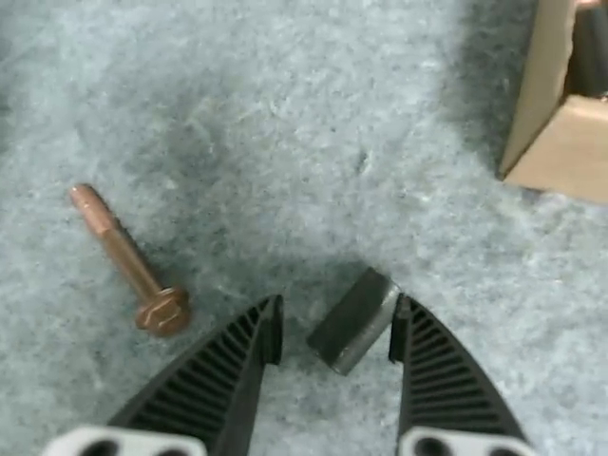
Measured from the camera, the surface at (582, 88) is 5.7 in away.
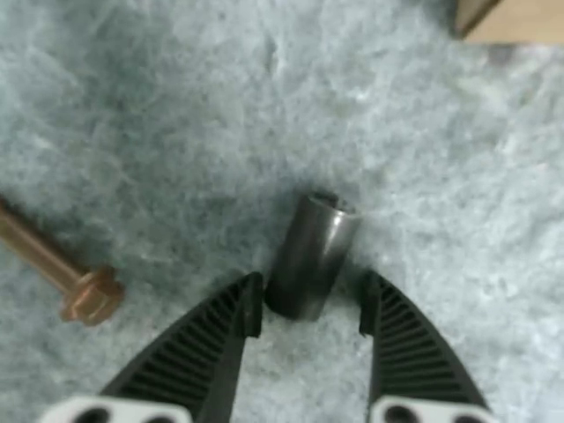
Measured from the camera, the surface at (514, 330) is 4.4 in away.
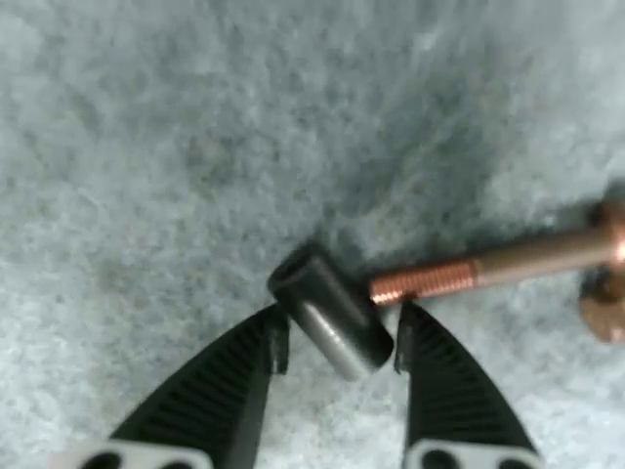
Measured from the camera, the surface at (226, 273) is 4.8 in away.
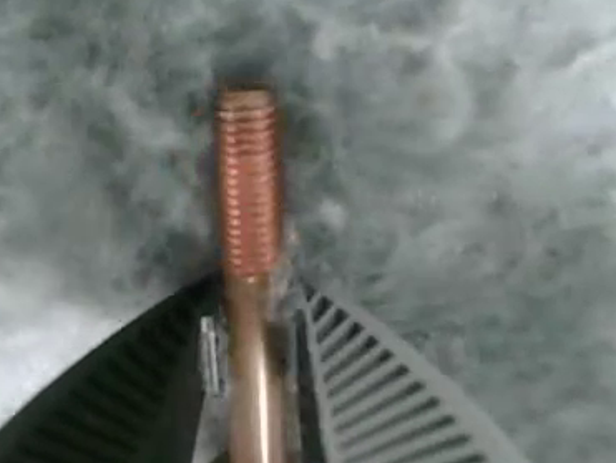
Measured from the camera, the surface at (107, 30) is 3.9 in away.
